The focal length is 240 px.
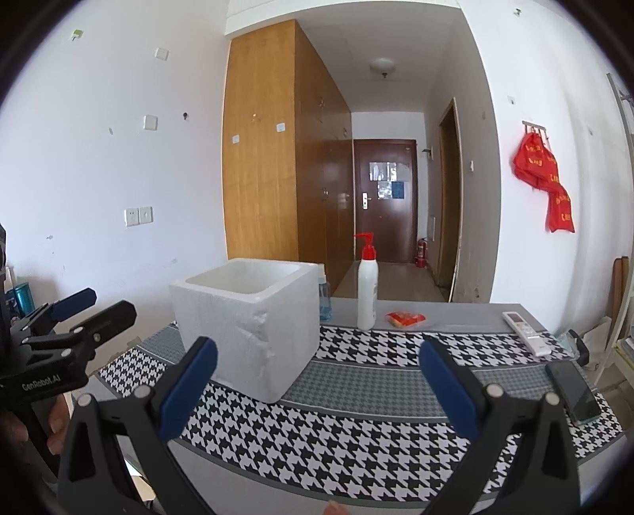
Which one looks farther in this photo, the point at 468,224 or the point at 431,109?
the point at 431,109

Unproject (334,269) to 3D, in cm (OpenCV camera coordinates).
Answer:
(18.0, 0.1, 264.4)

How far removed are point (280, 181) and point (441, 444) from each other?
156.8 cm

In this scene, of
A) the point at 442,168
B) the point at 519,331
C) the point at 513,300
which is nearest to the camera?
the point at 519,331

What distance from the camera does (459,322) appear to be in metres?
0.485

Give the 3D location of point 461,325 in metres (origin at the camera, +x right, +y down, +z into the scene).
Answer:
(0.327, 0.127, 0.474)

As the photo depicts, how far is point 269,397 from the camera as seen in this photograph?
291 millimetres

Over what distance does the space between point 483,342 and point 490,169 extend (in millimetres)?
1316

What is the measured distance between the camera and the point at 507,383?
0.886 ft

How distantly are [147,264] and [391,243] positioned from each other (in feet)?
11.519

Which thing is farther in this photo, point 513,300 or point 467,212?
point 467,212

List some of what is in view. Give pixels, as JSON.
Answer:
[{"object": "blue bottle", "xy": [325, 301]}, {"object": "dark phone", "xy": [573, 390]}, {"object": "white remote", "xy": [525, 327]}]

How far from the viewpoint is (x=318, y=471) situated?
0.193 m

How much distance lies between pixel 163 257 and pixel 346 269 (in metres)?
2.542

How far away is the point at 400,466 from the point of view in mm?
187

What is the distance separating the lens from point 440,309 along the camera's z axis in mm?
555

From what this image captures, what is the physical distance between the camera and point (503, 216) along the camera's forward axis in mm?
1067

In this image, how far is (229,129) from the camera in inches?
58.69
